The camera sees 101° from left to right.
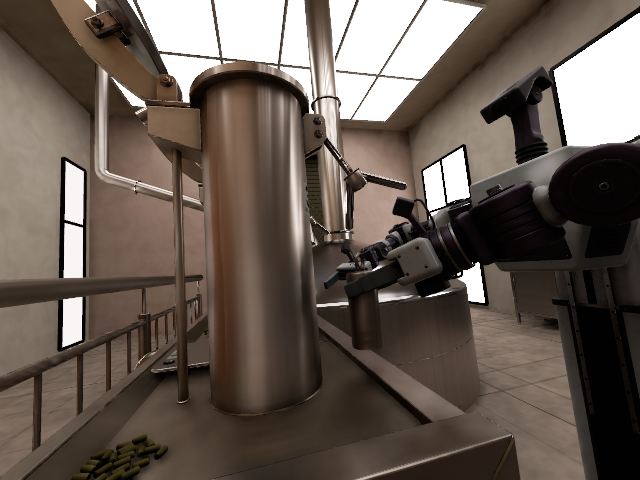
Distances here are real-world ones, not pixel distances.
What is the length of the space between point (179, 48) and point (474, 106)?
527.0 cm

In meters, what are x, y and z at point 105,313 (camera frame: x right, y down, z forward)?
(-4.138, 1.418, 5.128)

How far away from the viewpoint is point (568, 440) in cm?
147.3

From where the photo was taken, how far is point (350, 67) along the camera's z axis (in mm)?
4756

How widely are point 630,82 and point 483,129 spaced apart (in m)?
2.016

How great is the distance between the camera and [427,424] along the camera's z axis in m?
0.235

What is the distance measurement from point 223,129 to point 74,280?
1.570 feet

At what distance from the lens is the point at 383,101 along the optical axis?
584.1 cm

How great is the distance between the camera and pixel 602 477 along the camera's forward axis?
2.173ft

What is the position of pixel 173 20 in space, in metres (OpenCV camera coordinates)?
(-1.998, -2.994, 3.626)

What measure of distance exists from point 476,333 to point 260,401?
411.7 cm

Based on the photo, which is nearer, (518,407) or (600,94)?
(518,407)

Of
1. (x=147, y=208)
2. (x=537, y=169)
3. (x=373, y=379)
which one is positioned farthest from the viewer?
(x=147, y=208)

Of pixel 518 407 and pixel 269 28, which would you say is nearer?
pixel 518 407

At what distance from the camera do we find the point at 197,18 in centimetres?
362.6

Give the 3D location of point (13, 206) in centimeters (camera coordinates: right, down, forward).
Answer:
(-413.5, -45.2, 358.6)

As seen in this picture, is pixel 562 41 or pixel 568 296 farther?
pixel 562 41

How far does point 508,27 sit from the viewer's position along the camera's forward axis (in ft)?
13.816

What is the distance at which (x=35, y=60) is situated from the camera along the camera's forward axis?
161.30 inches

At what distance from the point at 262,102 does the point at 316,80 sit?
10.032ft

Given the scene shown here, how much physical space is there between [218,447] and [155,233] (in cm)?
621.0

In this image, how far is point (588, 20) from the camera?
3.394m

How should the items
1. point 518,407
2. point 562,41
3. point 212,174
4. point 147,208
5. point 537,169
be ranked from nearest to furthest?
point 212,174 < point 537,169 < point 518,407 < point 562,41 < point 147,208
